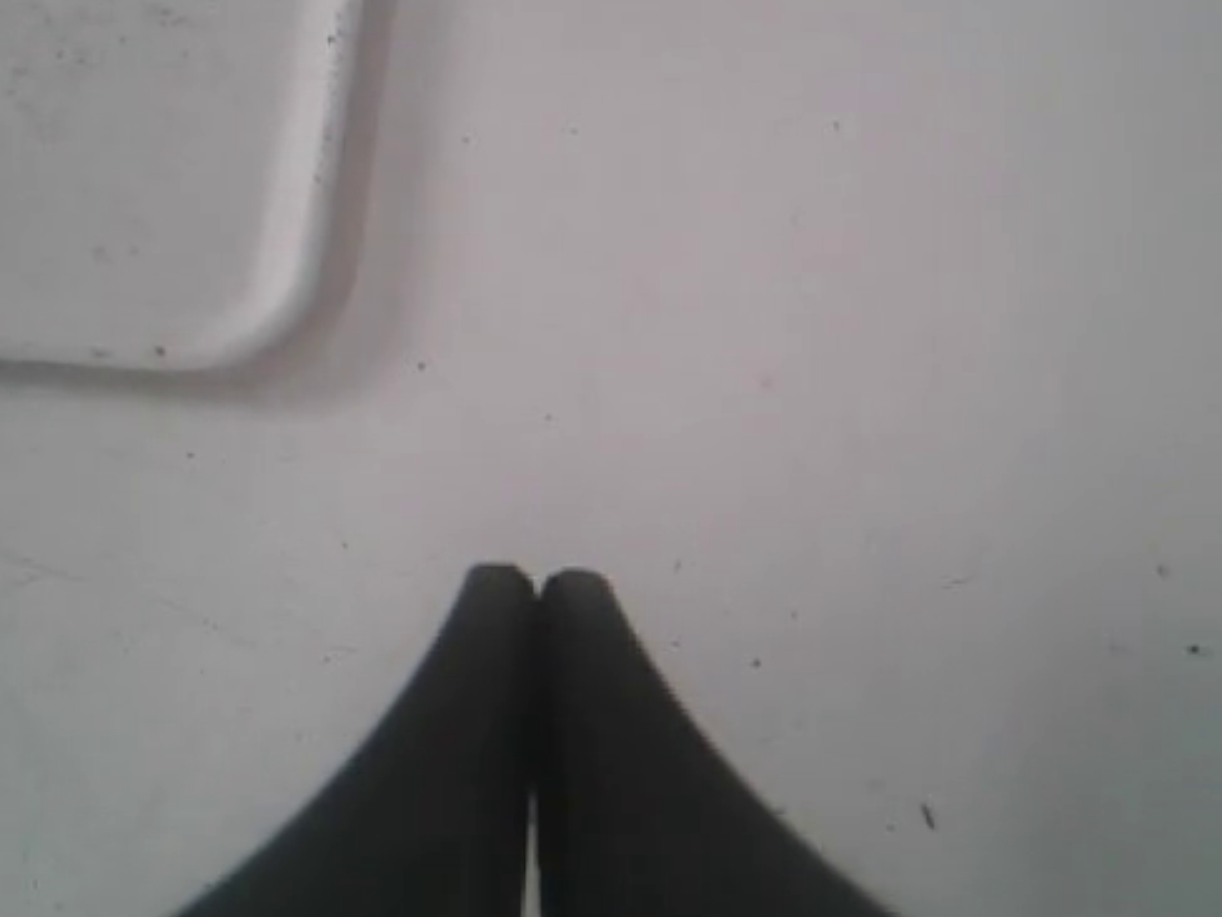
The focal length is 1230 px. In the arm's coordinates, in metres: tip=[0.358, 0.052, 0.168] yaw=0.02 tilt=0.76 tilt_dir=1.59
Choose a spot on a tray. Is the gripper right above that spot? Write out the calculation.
Tray: at (48, 23)
Going straight down, the gripper lands at: (512, 781)
Offset right in the picture ~ -0.130 m
Offset up in the picture ~ 0.192 m
Picture right, in the arm's axes = (cos(yaw), sin(yaw)) = (cos(0.02), sin(0.02)) = (1.000, 0.020)
Picture up, in the arm's axes = (-sin(yaw), cos(yaw)) = (-0.020, 1.000)
Move = offset right * picture right + offset up * picture up = -0.130 * (1.000, 0.020) + 0.192 * (-0.020, 1.000) = (-0.134, 0.189) m
New position = tip + move = (0.358, 0.052) + (-0.134, 0.189) = (0.224, 0.241) m
Length of the move = sqrt((-0.134)**2 + 0.189**2) = 0.232 m
Lined up (within 0.02 m)? 0.232 >= 0.02, so no
